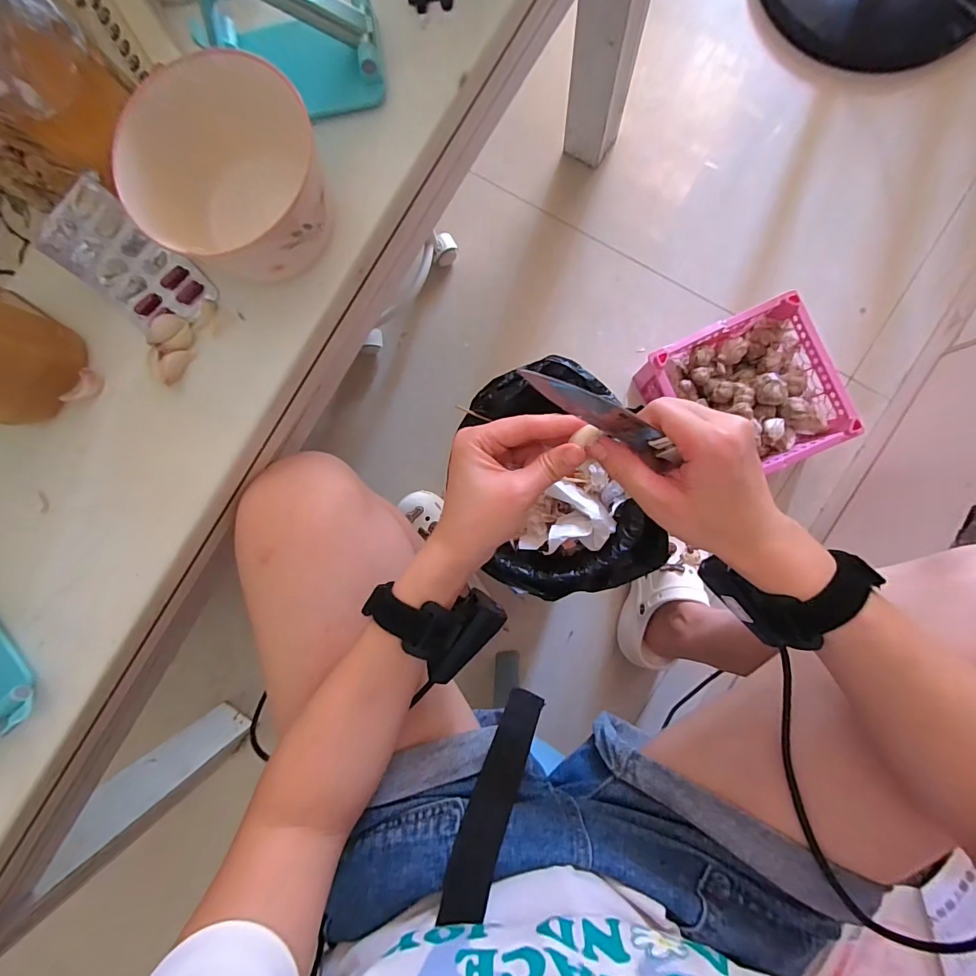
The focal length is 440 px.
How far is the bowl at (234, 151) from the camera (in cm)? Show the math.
Opposite edges: (223, 49), (223, 277)
Real span ≈ 13.5 cm
Span in the image = 277 - 49 = 228 px
Depth = focal length · real span / span in the image = 440 · 13.5 / 228 = 26.1 cm
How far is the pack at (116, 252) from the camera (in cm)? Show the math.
Opposite edges: (57, 204), (198, 322)
Real span ≈ 11.9 cm
Span in the image = √((198 - 57)² + (322 - 204)²) = 184 px
Depth = focal length · real span / span in the image = 440 · 11.9 / 184 = 28.5 cm
